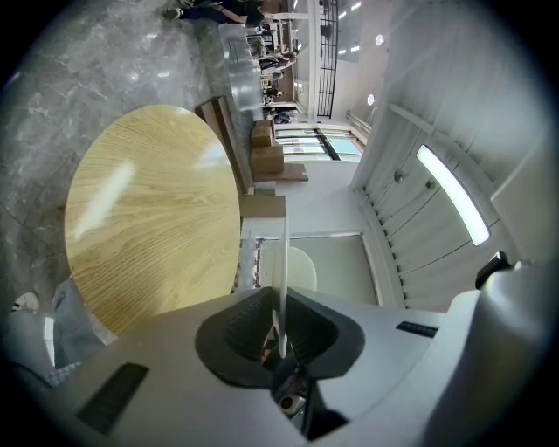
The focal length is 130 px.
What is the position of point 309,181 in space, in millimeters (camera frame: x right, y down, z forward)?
(775, -1018, 2987)

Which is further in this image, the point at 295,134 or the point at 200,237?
the point at 295,134

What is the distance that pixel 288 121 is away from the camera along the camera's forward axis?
5217 mm

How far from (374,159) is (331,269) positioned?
2241 millimetres

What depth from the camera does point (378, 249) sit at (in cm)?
200.1

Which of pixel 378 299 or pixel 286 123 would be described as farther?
pixel 286 123

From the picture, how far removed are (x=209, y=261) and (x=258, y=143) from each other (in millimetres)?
2911

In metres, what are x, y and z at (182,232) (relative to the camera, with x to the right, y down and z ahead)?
(-0.198, 0.018, 0.241)

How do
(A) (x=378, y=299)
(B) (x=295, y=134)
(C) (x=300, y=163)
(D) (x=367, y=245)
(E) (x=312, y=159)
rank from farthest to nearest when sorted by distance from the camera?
(B) (x=295, y=134), (E) (x=312, y=159), (C) (x=300, y=163), (D) (x=367, y=245), (A) (x=378, y=299)

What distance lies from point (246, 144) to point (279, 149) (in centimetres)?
69.7

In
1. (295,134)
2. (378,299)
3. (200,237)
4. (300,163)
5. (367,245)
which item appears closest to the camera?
(200,237)

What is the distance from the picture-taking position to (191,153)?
25.8 cm

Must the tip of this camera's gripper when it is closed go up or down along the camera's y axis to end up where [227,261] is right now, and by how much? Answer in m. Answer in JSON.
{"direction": "down", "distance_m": 0.086}

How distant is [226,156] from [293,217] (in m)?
2.136

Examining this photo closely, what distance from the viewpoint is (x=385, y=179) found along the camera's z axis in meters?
1.923

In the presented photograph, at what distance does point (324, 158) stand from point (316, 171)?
142.5 cm

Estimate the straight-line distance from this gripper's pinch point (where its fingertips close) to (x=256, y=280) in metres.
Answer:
2.018

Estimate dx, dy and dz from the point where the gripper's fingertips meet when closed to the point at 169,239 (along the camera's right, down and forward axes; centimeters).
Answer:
(-20.6, -2.5, 9.3)

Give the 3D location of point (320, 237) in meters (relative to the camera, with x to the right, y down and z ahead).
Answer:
(0.809, 0.260, 2.391)

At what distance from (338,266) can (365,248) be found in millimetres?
681

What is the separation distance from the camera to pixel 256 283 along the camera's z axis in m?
1.963

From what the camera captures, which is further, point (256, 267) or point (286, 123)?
point (286, 123)

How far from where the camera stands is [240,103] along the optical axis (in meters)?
1.788

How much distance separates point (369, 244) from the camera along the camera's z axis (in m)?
2.178

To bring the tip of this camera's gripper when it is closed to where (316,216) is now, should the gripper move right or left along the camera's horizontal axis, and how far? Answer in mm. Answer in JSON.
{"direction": "right", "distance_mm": 769}

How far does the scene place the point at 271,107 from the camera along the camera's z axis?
498.6cm

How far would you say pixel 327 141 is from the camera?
466.8 cm
